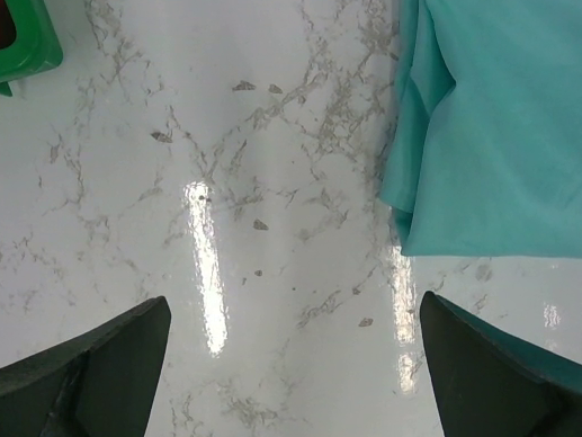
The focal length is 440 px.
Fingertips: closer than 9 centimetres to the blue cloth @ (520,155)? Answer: no
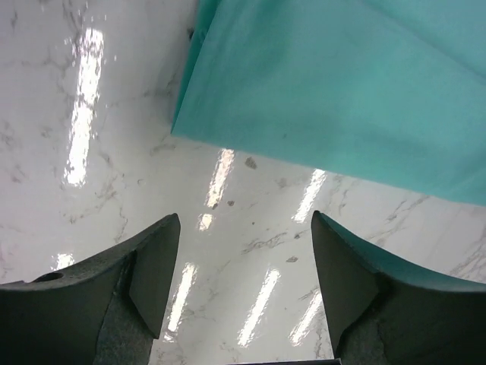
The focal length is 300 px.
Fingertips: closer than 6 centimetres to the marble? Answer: no
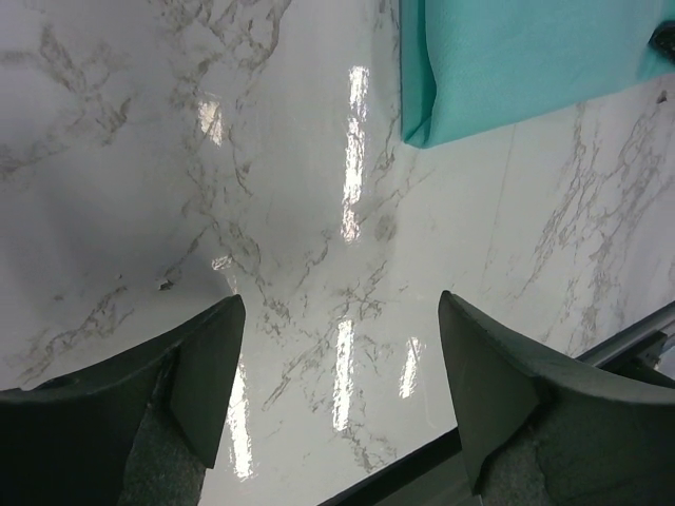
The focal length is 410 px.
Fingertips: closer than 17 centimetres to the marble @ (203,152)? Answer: yes
